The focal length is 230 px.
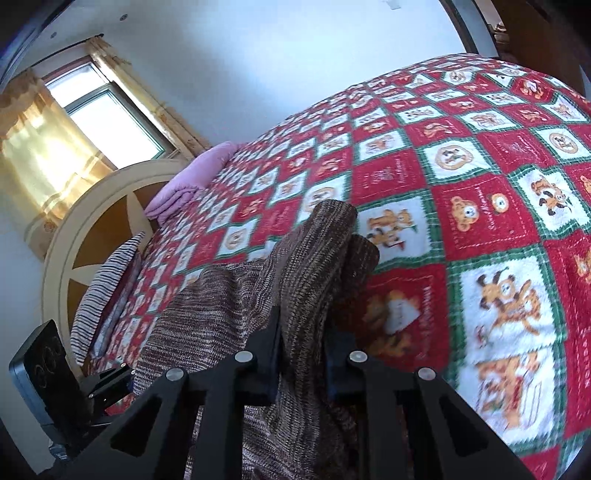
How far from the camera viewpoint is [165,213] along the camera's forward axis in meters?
1.086

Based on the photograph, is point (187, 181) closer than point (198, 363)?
No

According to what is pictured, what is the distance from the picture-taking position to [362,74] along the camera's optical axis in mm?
1338

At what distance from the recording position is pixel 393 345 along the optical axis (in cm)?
14.1

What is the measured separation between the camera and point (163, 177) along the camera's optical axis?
1322 millimetres

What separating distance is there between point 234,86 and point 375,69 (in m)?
1.201

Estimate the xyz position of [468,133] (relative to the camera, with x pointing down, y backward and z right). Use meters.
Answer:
(-0.165, -0.211, 0.235)

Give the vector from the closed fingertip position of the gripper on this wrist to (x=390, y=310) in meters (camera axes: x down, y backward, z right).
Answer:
(0.006, -0.031, 0.070)

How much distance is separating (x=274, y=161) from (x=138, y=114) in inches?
66.12

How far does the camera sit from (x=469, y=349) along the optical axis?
0.342 feet

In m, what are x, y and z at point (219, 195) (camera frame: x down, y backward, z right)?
(-0.201, -0.722, -0.263)

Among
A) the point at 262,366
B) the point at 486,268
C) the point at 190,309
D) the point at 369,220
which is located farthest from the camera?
the point at 369,220

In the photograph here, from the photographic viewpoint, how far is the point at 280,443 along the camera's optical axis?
0.259 feet

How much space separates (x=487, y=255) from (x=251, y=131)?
6.950ft

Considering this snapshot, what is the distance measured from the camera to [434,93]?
34.6 centimetres

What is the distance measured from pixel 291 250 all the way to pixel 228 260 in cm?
28.0

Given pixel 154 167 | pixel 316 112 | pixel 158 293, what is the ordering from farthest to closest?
1. pixel 154 167
2. pixel 316 112
3. pixel 158 293

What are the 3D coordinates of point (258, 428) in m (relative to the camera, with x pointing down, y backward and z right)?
(0.090, -0.091, -0.020)

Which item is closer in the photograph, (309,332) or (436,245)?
(309,332)

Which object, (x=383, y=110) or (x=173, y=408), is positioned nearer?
(x=173, y=408)

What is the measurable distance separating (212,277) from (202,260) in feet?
0.827

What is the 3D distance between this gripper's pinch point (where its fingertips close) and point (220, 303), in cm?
8.3

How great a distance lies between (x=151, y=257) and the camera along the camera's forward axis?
0.842 m

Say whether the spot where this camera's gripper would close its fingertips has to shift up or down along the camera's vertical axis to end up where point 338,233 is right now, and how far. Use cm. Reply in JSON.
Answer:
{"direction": "up", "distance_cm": 4.9}

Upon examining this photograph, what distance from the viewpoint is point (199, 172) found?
0.989 metres

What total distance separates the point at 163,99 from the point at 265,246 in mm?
1880

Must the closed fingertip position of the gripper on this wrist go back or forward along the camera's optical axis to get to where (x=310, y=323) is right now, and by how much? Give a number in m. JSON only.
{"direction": "back", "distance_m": 0.032}
